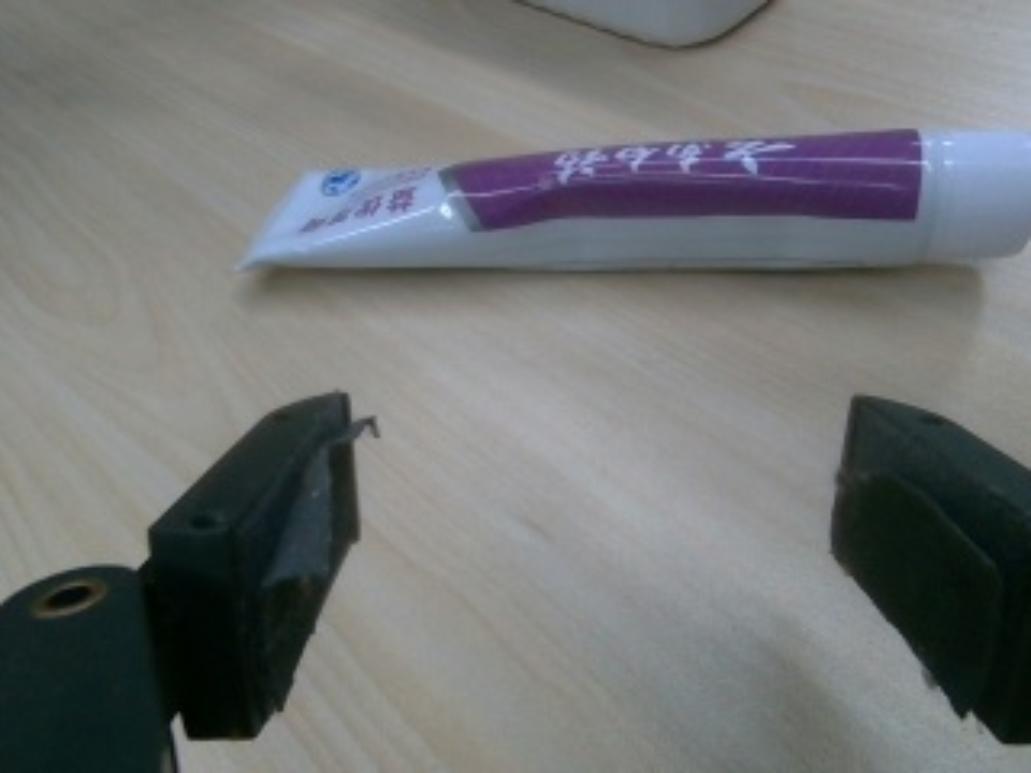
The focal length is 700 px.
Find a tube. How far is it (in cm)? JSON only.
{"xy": [900, 198], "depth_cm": 14.9}
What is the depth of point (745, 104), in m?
0.221
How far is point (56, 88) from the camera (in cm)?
30.8
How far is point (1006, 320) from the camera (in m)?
0.160
